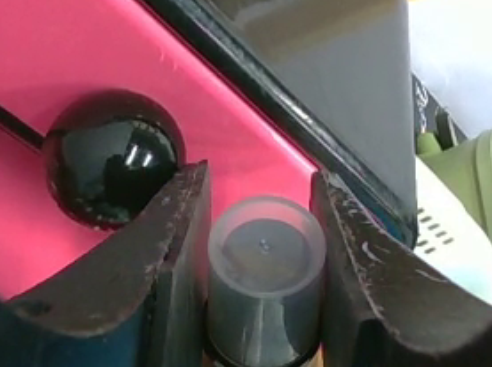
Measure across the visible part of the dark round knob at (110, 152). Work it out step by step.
True size ≈ 2.9 cm
Edges: (58, 205), (157, 106)
Size in pixels = √((157 - 58)² + (205 - 106)²) = 140 px
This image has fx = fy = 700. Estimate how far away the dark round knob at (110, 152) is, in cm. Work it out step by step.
Depth = focal length · true size / size in pixels = 700 · 2.9 / 140 = 14.5 cm
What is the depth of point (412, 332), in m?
0.07
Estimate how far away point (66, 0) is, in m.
0.13
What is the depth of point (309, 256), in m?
0.11
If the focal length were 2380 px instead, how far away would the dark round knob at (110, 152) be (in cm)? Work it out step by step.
Depth = focal length · true size / size in pixels = 2380 · 2.9 / 140 = 49.3 cm
